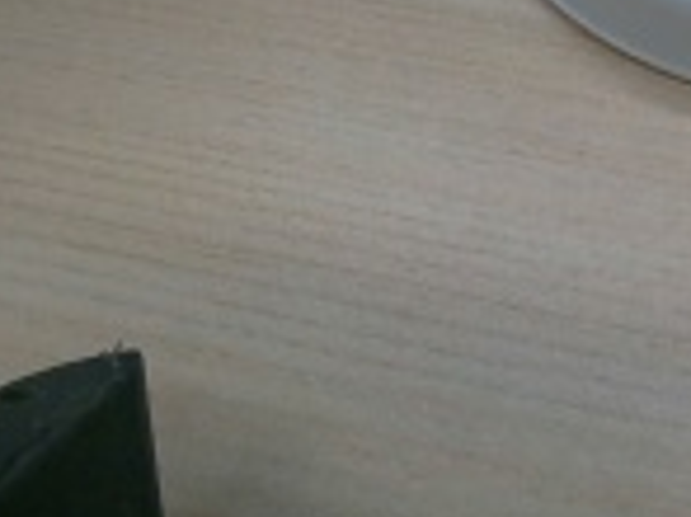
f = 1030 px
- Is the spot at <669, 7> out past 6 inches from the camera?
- No
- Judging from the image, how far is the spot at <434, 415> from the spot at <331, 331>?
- Around 0.6 inches
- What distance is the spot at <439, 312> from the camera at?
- Around 4.3 inches
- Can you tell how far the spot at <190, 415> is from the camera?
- Around 4.3 inches
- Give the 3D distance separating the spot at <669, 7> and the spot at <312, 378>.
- Around 2.3 inches
